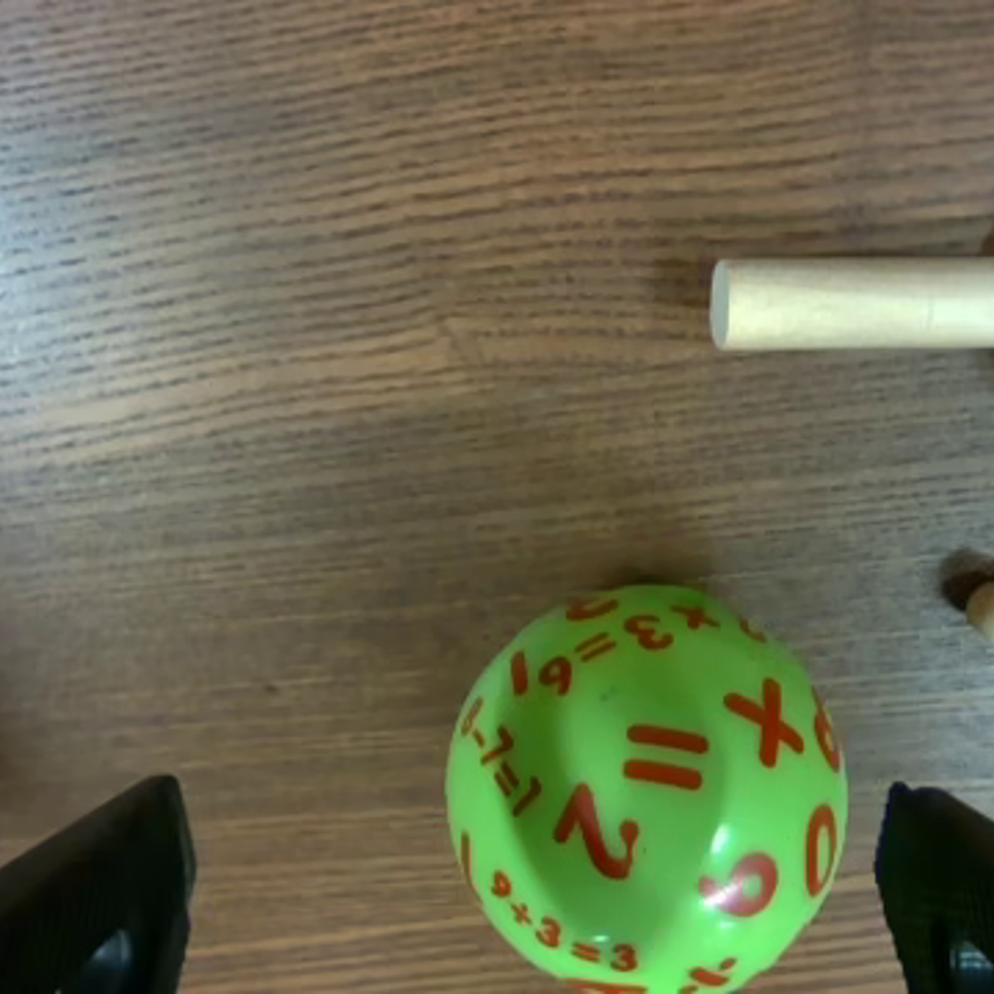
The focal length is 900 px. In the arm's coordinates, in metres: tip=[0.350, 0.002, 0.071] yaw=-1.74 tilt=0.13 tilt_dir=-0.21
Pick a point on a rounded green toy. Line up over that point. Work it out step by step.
Rounded green toy: at (650, 788)
Where the gripper would land: (556, 650)
Gap right in the picture ~ 0.013 m
Gap up in the picture ~ -0.012 m
Picture right, in the arm's axes = (cos(yaw), sin(yaw)) = (cos(-1.74), sin(-1.74)) = (-0.168, -0.986)
Picture up, in the arm's axes = (-sin(yaw), cos(yaw)) = (0.986, -0.168)
Move = gap right * picture right + gap up * picture up = 0.013 * (-0.168, -0.986) + (-0.012) * (0.986, -0.168) = (-0.014, -0.011) m
New position = tip + move = (0.350, 0.002) + (-0.014, -0.011) = (0.336, -0.009) m
Distance to move = sqrt((-0.014)**2 + (-0.011)**2) = 0.018 m
Lined up to begin with (within 0.02 m)? 0.018 < 0.02, so yes
